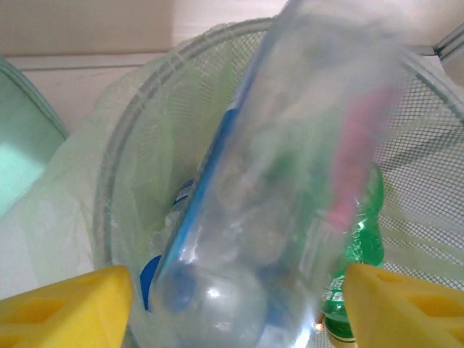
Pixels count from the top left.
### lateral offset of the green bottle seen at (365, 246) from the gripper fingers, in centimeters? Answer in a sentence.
To line the gripper up with the green bottle seen at (365, 246), it needs to move 9 cm to the right.

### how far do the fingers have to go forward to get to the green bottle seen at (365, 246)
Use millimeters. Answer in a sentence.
The gripper's remaining advance to be level with the green bottle seen at (365, 246) is 81 mm.

